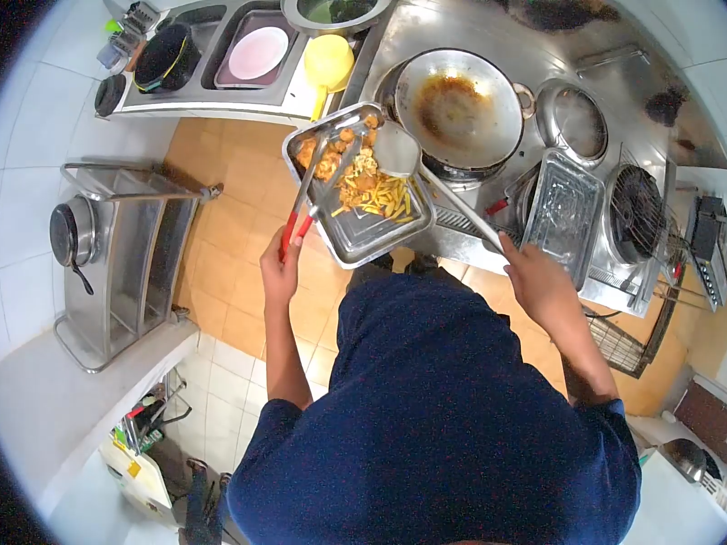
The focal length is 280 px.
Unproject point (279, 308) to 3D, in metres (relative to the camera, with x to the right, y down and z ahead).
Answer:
(-0.158, 0.066, 0.502)

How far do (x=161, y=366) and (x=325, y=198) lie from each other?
1406mm

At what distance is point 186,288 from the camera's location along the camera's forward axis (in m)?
1.50

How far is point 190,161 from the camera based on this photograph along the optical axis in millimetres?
1306

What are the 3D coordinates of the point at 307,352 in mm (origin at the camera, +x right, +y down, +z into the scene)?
(-318, 442, 1495)

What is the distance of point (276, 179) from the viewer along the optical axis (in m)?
1.29

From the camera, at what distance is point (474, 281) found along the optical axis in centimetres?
171.7

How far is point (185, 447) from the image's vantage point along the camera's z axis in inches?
73.88

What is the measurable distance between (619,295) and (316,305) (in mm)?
1439

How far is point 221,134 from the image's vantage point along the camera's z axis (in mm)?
1244

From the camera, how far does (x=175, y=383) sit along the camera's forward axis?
1.66 meters

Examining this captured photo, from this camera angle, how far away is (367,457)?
11.67 inches

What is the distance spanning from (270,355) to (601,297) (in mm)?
1032

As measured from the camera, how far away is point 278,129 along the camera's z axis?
1.19 m

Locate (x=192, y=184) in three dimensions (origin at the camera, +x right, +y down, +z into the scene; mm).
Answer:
(-865, -433, 1155)

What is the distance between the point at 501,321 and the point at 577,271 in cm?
39.3
